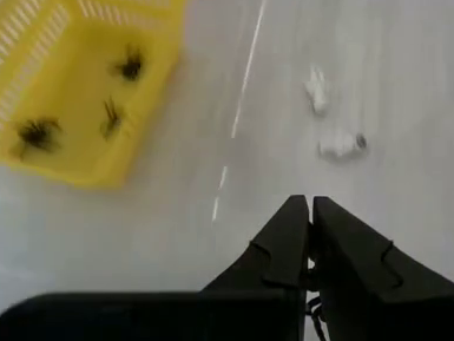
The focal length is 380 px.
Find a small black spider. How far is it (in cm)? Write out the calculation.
Location: (126, 70)
Opposite edges: (123, 76), (139, 51)
Span in the image = √((139 - 123)² + (76 - 51)²) = 30 px
Physical span ≈ 2.3 cm
Distance from the camera = focal length × physical span / span in the image = 380 × 2.3 / 30 = 29.1 cm
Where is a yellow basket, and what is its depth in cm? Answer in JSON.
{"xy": [40, 103], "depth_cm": 26.6}
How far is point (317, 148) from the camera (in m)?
0.272
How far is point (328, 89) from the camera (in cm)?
28.8
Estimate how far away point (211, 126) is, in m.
0.273
